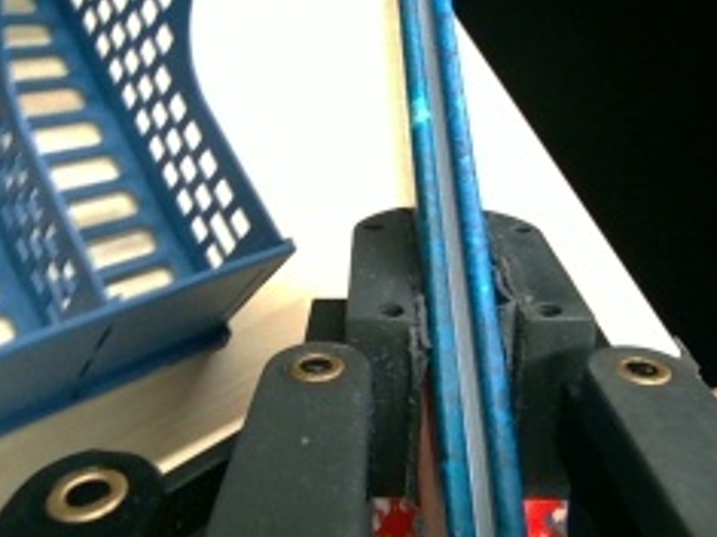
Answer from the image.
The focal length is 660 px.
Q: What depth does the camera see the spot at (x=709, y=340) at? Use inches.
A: 38.0 inches
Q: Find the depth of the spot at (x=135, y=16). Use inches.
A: 13.4 inches
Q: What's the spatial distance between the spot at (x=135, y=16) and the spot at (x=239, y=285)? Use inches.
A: 6.2 inches
